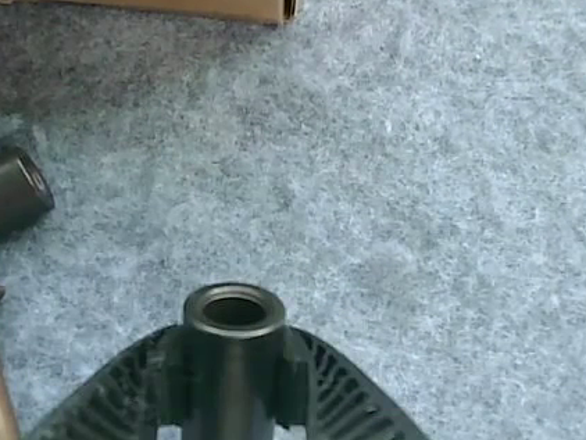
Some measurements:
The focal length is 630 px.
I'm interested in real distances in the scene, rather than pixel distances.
The direct distance between the point at (481, 319) and the point at (246, 182) works out to 6.9 cm.
The nearer to the camera, of the point at (257, 310) and the point at (47, 318), is the point at (257, 310).
The range from the camera to the point at (460, 268) is 16.2 cm.
The point at (183, 168) sits 16.7 cm from the camera.
The distance from the camera to the point at (283, 283) is 16.0 cm.
The estimated depth of the point at (246, 182) from the camera is 16.6 cm.
The distance from the camera to the point at (481, 319) is 15.9 cm.
The distance of the point at (47, 318) from the point at (283, 283) is about 5.9 cm.
